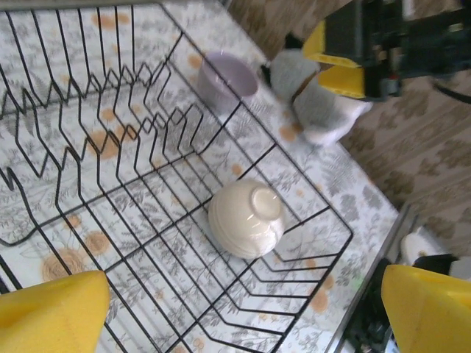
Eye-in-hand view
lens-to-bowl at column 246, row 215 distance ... 36.4 cm
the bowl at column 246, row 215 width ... 10.1 cm
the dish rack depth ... 40.6 cm
